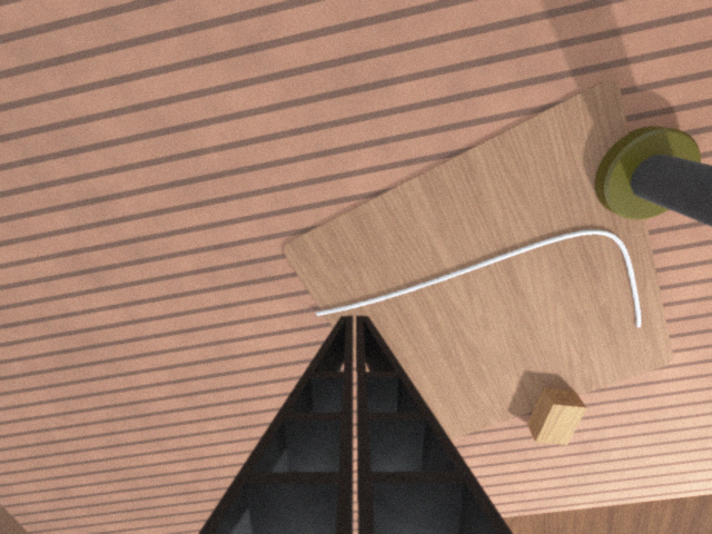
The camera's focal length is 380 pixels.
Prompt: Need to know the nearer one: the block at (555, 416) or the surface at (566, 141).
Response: The surface at (566, 141).

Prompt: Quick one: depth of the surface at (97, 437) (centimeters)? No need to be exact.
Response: 56 centimeters.

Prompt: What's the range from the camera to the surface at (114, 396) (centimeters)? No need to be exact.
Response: 53 centimeters.

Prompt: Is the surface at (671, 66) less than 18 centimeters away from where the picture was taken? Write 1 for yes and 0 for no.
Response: 0

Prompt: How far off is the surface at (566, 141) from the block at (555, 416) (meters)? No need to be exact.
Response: 0.35 meters.

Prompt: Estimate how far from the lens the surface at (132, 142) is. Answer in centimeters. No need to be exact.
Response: 38 centimeters.

